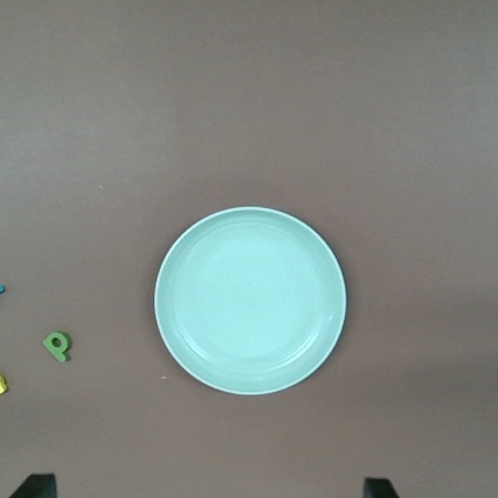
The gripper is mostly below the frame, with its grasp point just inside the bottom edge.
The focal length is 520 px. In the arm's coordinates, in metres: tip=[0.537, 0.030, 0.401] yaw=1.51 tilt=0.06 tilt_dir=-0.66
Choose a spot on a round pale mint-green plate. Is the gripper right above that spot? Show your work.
Round pale mint-green plate: pixel (250, 283)
Going straight down, the gripper lands at: (247, 294)
Offset right in the image ≈ 0.003 m
Offset up in the image ≈ 0.011 m
Image right, in the arm's axes = (cos(yaw), sin(yaw)) = (cos(1.51), sin(1.51)) = (0.061, 0.998)
Image up, in the arm's axes = (-sin(yaw), cos(yaw)) = (-0.998, 0.061)
Move = offset right × image right + offset up × image up = 0.003 × (0.061, 0.998) + 0.011 × (-0.998, 0.061) = (-0.011, 0.004) m
Target = tip + move = (0.537, 0.030) + (-0.011, 0.004) = (0.526, 0.034) m
Distance to move = √((-0.011)² + 0.004²) = 0.012 m
Lined up (within 0.02 m)? 0.012 < 0.02, so yes
